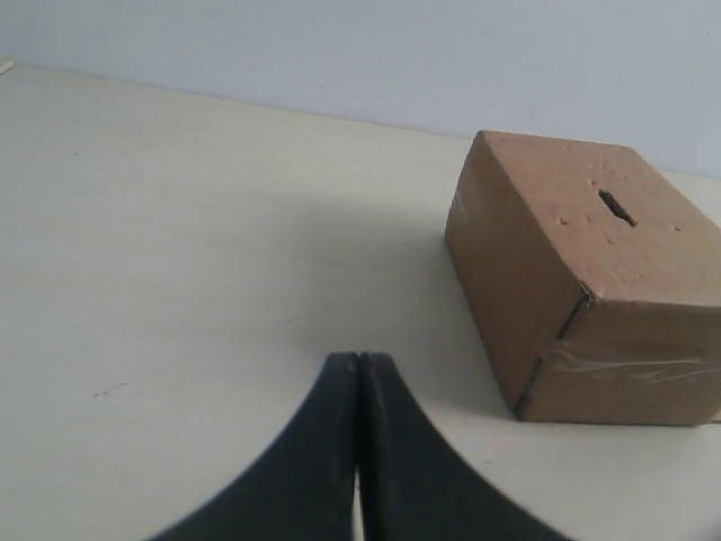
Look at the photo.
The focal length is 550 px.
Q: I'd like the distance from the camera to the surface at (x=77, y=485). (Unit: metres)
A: Around 0.262 m.
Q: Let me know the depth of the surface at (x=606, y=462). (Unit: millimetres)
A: About 323 mm.
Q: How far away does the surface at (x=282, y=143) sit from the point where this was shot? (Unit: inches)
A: Roughly 23.0 in from the viewpoint.
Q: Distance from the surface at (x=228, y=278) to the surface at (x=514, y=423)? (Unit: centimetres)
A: 21.3 cm or so.
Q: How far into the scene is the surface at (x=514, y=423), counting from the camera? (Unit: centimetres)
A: That's 33.5 cm.
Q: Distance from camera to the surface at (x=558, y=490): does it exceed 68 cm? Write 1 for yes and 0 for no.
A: 0
